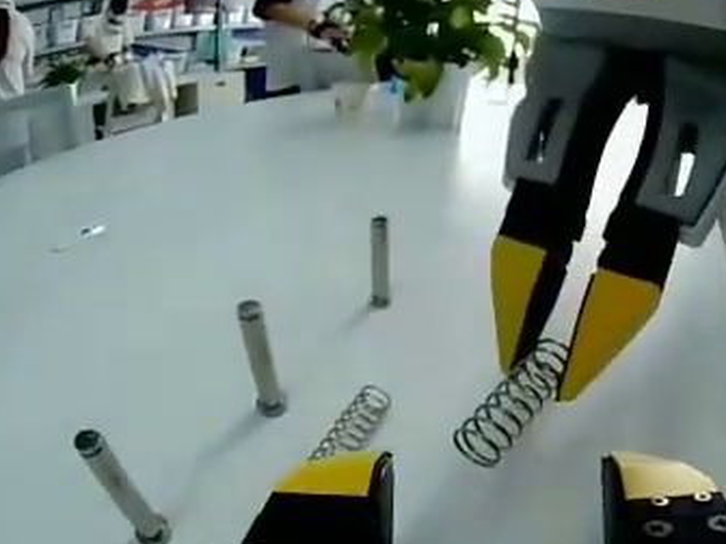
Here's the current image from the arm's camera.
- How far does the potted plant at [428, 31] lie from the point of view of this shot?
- about 70.0 centimetres
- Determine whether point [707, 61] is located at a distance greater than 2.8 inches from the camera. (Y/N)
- Y
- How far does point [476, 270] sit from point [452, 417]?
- about 15.9 centimetres
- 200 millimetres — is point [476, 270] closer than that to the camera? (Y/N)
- N
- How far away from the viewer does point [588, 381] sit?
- about 13.1 centimetres
